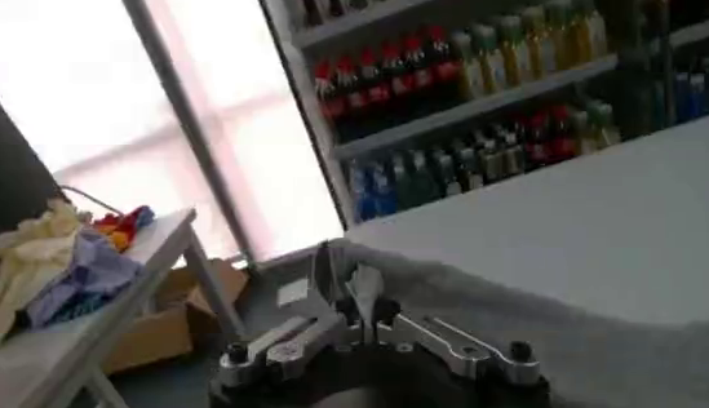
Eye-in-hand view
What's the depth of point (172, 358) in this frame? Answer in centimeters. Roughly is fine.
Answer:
Approximately 186cm
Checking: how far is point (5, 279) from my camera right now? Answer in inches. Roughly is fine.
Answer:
Approximately 28in
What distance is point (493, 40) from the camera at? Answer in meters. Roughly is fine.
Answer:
Approximately 1.27m
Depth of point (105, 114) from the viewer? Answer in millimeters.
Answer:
Approximately 1975mm
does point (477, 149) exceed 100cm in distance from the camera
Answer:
Yep
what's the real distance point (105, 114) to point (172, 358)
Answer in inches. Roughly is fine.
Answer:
Approximately 47in
